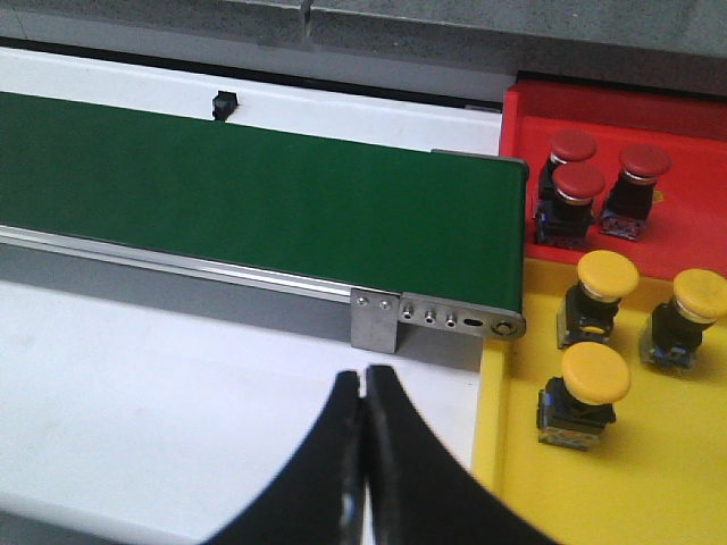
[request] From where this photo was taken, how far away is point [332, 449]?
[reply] 8.2 cm
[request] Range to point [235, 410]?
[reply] 38.3 cm
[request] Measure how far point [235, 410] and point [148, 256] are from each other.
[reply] 12.2 cm
